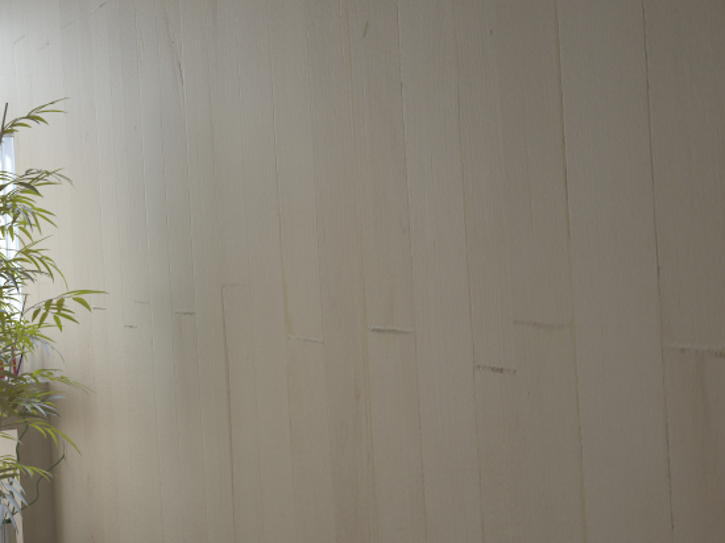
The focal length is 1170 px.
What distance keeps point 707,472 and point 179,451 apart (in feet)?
6.52

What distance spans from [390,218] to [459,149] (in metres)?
0.26

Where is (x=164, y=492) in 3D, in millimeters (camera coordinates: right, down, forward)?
(-590, 658, 3450)

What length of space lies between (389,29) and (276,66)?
0.49 metres

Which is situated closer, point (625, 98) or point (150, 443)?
point (625, 98)

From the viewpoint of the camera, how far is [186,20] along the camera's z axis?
3.09 metres

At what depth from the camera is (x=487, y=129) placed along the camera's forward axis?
1.97 m

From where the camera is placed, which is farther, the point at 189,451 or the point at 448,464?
the point at 189,451

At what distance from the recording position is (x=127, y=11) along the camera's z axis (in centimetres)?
350

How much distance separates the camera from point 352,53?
7.66 ft

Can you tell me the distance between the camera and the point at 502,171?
76.2 inches

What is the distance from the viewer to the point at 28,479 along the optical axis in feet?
14.9

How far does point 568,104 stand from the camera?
179 cm

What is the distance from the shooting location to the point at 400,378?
225 cm

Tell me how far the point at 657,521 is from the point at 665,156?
507mm

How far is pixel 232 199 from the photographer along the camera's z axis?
289 centimetres

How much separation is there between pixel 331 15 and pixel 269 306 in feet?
2.35

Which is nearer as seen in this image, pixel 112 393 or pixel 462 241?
pixel 462 241

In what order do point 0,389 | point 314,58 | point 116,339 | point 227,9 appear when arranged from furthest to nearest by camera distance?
point 116,339
point 0,389
point 227,9
point 314,58

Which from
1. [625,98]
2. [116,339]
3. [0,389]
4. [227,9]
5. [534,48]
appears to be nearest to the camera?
[625,98]

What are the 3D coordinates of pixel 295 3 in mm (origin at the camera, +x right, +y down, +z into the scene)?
(-145, -586, 2533)

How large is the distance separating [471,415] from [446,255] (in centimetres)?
28

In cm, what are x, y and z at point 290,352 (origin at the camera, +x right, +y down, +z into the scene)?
(-16, 18, 265)
